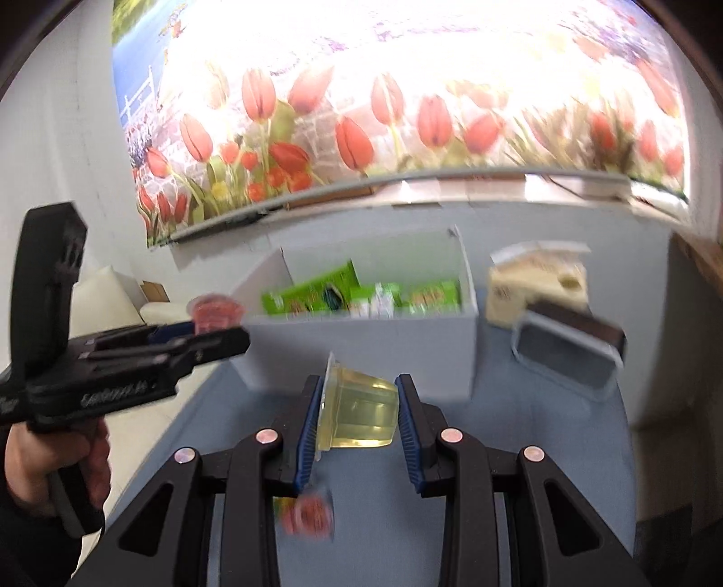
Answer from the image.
> Locate a yellow jelly cup with one point.
<359, 413>
> how far between the spot at <383, 283> and the spot at <422, 223>
Tell me briefly.
Close to 14.8 centimeters.
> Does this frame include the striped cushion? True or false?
False.
